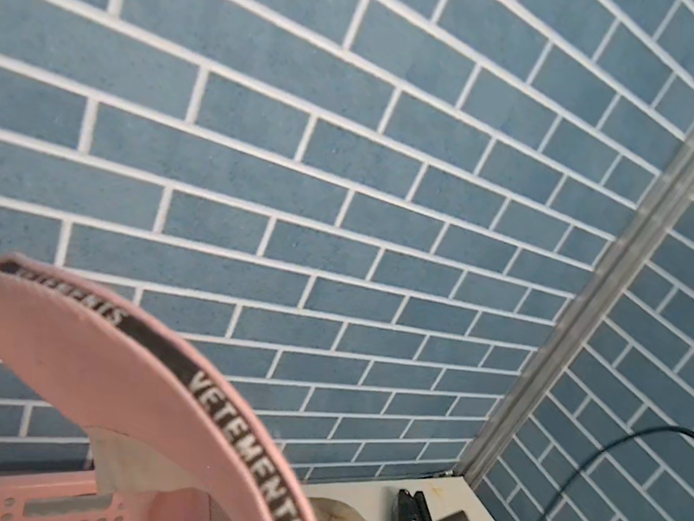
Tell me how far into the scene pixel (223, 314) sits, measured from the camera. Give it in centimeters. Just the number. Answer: 51.8
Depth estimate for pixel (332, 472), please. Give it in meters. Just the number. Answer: 0.722
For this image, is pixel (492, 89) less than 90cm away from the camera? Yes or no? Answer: Yes.
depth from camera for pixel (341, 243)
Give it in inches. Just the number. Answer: 21.4
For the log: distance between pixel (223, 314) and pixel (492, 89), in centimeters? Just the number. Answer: 29.7
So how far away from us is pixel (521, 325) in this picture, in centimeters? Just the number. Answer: 75.1
